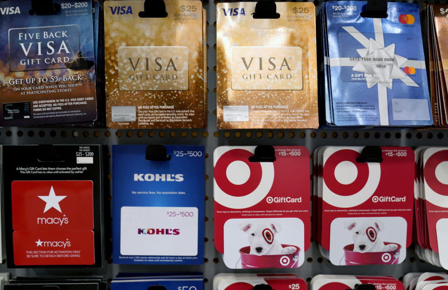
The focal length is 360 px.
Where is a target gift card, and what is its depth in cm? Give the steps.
Position in the image: (262, 207)
Endpoints: (255, 147), (263, 267)
Size in the image = √((263 - 255)² + (267 - 147)²) = 120 px
True size ≈ 12.9 cm
Distance from the camera = focal length · true size / size in the image = 360 · 12.9 / 120 = 38.7 cm
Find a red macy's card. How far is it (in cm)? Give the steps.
Position in the image: (52, 205)
Endpoints: (12, 205), (92, 204)
Size in the image = √((92 - 12)² + (205 - 204)²) = 80 px
True size ≈ 8.7 cm
Distance from the camera = focal length · true size / size in the image = 360 · 8.7 / 80 = 39.1 cm
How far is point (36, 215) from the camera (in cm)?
38.7
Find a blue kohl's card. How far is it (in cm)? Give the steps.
Position in the image: (158, 205)
Endpoints: (158, 263), (166, 146)
Size in the image = √((166 - 158)² + (263 - 146)²) = 117 px
True size ≈ 12.9 cm
Distance from the camera = focal length · true size / size in the image = 360 · 12.9 / 117 = 39.7 cm
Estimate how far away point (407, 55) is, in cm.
35.9
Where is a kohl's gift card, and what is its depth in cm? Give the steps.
Position in the image: (159, 231)
Endpoints: (122, 231), (196, 231)
Size in the image = 196 - 122 = 74 px
True size ≈ 8.2 cm
Distance from the camera = focal length · true size / size in the image = 360 · 8.2 / 74 = 39.9 cm
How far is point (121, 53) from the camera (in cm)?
35.5
